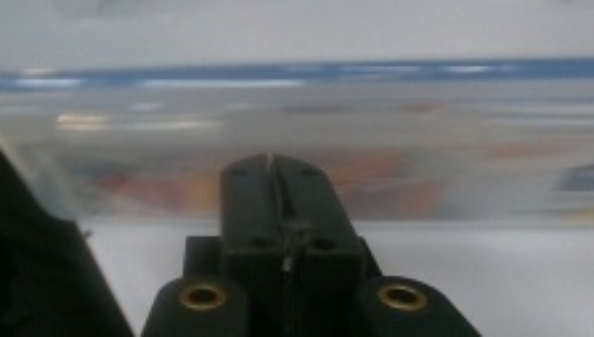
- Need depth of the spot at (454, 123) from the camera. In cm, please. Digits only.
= 13.3
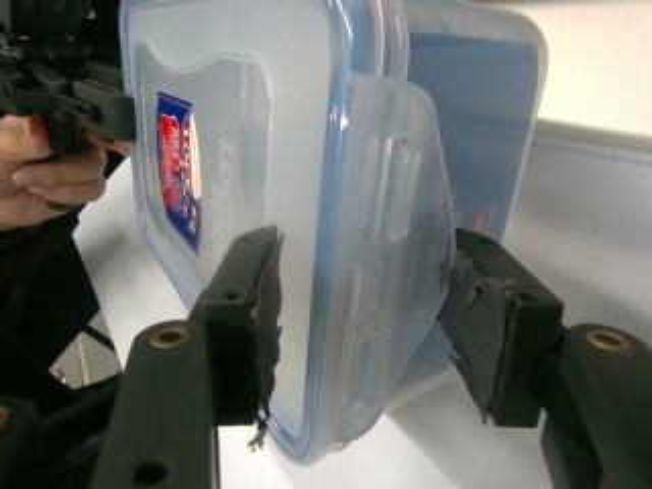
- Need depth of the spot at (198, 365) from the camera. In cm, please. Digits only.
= 6.0
